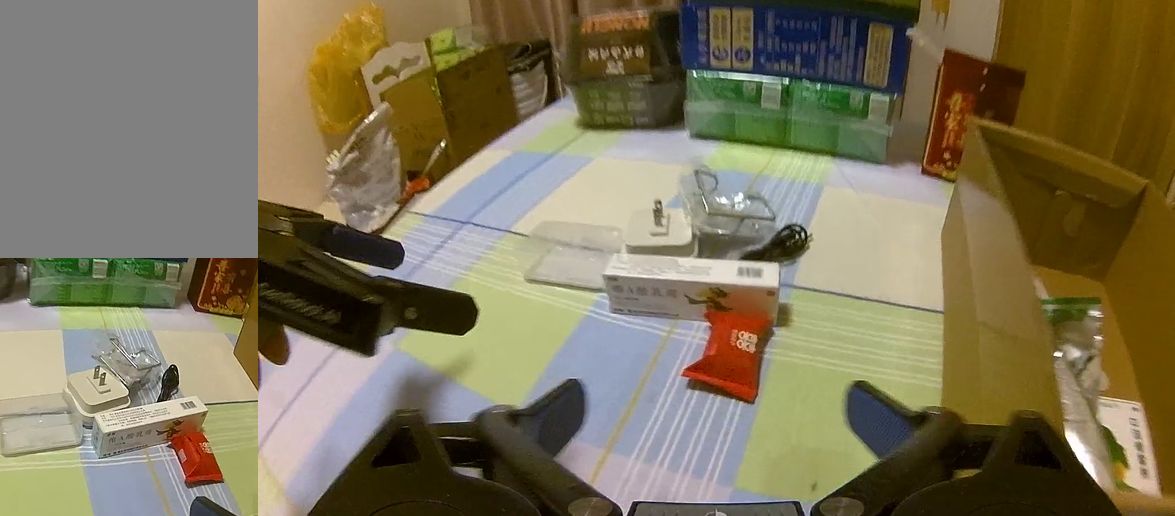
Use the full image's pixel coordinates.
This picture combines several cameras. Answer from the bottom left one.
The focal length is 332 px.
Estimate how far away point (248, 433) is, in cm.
36.9
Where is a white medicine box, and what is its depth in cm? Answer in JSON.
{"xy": [149, 428], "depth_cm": 32.1}
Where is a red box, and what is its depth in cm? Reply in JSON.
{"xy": [224, 274], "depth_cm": 51.1}
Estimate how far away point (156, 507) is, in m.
0.290
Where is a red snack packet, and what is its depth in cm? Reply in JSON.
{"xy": [198, 458], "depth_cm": 31.2}
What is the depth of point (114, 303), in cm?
54.8
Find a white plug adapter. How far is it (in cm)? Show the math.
Position in the image: (96, 397)
Endpoints: (74, 403), (120, 381)
Span in pixels = sqrt((120 - 74)**2 + (403 - 381)**2) = 51 px
True span ~ 5.8 cm
Depth = focal length * true span / span in pixels = 332 * 5.8 / 51 = 37.8 cm
